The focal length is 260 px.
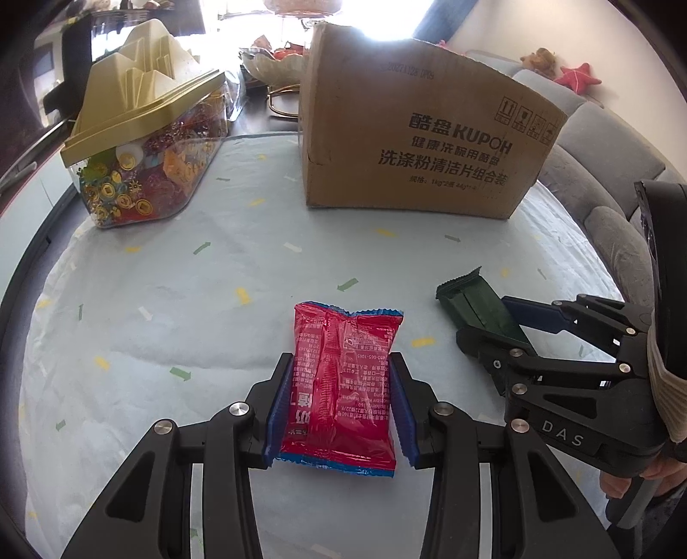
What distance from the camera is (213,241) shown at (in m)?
0.179

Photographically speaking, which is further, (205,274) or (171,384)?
(205,274)

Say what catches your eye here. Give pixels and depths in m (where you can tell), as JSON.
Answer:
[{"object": "brown cardboard box", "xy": [411, 138], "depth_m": 0.163}, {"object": "red snack packet", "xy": [343, 383], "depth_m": 0.104}, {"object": "gold lid", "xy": [136, 96]}, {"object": "green packet", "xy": [477, 307], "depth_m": 0.156}, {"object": "grey sofa", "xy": [601, 141]}]

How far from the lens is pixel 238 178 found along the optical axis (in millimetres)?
231

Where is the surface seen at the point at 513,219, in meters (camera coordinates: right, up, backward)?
(0.209, 0.088, -0.260)

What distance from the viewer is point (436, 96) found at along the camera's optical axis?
0.134 meters

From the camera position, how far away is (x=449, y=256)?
0.658 ft

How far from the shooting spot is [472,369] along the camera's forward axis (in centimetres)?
14.5

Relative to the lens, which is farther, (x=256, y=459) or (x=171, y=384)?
(x=171, y=384)

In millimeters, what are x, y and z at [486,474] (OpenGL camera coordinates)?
(83, -103, -106)

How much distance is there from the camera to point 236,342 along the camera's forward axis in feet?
0.453

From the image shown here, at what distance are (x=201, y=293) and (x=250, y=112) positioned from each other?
1.349ft

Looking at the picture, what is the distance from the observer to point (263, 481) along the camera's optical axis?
97 mm

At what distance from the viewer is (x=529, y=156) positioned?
17.5cm

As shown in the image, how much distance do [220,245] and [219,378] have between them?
0.099 m

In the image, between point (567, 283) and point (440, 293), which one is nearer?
point (440, 293)

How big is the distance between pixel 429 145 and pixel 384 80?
0.211ft
